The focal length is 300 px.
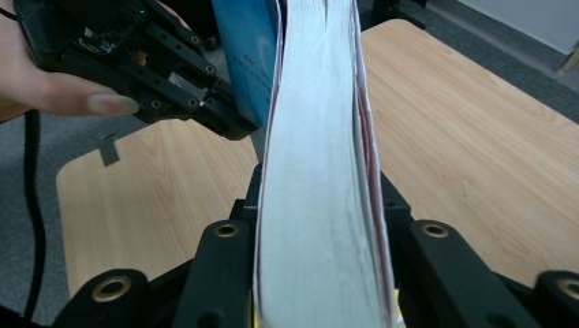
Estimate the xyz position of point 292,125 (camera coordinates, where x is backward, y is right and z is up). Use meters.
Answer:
(-0.082, 0.001, 0.011)

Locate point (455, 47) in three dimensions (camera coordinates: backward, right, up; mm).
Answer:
(-1381, 783, 548)

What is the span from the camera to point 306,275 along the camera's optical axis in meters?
0.062

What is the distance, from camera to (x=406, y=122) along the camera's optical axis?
1.278 ft

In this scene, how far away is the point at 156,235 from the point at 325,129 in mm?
309

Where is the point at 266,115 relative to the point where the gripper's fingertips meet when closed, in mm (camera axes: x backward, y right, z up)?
(-76, -22, 37)

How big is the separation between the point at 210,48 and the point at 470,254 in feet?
5.476

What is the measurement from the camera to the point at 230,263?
0.205 ft

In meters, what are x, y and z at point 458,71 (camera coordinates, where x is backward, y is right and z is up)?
(-0.435, 0.250, 0.136)

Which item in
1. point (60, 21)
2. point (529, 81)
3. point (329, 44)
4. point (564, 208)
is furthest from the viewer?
point (529, 81)

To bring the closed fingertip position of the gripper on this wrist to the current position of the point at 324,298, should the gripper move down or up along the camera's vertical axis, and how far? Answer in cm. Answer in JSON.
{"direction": "down", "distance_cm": 2.0}

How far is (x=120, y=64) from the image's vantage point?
0.542ft

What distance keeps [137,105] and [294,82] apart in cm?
11.9

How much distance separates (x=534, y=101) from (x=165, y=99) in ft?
1.493

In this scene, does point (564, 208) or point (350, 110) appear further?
point (564, 208)

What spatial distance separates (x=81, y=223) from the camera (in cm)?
34.8

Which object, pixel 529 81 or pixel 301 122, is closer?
pixel 301 122

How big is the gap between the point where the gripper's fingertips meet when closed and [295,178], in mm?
39

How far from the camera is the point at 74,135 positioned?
1.315 metres

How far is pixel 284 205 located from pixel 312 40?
0.058m

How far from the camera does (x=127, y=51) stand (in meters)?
0.172

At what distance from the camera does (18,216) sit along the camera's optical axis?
1089 mm

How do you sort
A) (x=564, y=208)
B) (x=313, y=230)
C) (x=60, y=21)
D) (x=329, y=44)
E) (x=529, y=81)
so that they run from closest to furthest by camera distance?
(x=313, y=230), (x=329, y=44), (x=60, y=21), (x=564, y=208), (x=529, y=81)

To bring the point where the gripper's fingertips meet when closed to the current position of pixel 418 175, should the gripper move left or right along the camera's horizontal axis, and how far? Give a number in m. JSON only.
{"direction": "right", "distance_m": 0.142}

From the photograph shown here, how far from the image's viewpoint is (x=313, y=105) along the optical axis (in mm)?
85

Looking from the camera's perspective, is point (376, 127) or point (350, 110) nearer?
point (350, 110)

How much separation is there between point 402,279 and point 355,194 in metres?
0.025
